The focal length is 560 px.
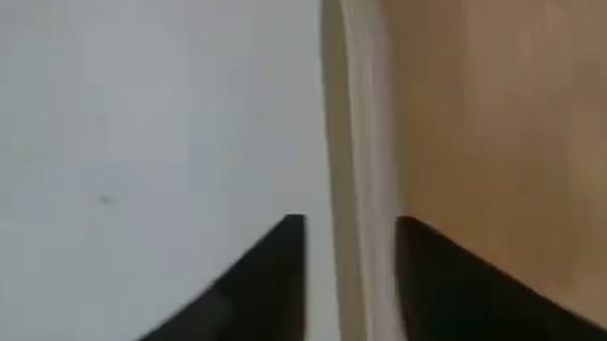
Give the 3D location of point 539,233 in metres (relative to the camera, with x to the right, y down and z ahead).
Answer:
(0.088, 0.024, 0.208)

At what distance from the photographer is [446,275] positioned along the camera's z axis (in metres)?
0.08

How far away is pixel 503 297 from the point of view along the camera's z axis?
0.07 metres

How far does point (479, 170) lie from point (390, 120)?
0.129 feet

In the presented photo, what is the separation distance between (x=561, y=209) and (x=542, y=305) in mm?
150

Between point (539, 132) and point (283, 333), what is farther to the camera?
point (539, 132)

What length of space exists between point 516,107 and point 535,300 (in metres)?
0.15

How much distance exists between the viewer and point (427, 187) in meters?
0.22

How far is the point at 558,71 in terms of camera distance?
0.663 ft

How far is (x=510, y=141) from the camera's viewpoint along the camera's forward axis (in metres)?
0.21

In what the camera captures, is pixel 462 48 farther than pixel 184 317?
Yes

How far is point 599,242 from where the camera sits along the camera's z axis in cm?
20.1

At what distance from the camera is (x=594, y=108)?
0.20 metres

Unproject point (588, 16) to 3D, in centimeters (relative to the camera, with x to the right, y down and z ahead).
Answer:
(10.3, -5.6, 19.8)

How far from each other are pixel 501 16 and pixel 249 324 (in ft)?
0.59

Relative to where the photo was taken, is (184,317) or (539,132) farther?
(539,132)

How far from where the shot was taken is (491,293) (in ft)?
0.24

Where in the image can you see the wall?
[340,95]
